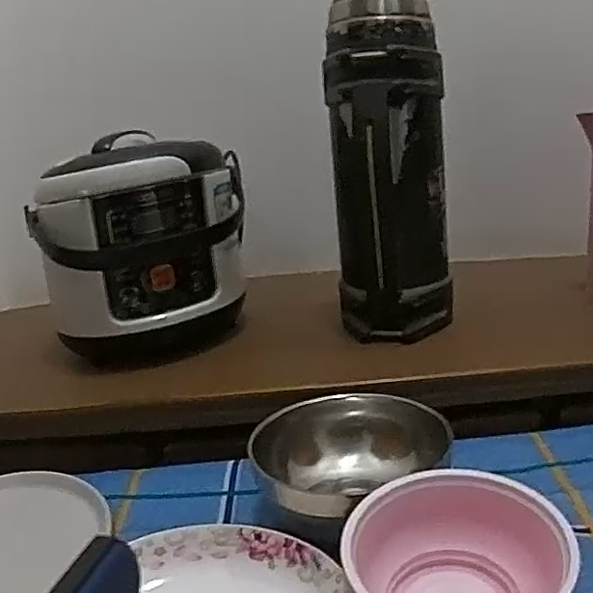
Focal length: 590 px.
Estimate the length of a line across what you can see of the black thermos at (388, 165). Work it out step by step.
True size ~ 10.4 cm
Opposite edges: (333, 168), (444, 162)
Apparent size = sqrt((444 - 333)**2 + (168 - 162)**2) = 111 px
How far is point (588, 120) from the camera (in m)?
0.575
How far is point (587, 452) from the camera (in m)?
0.440
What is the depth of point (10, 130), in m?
0.707
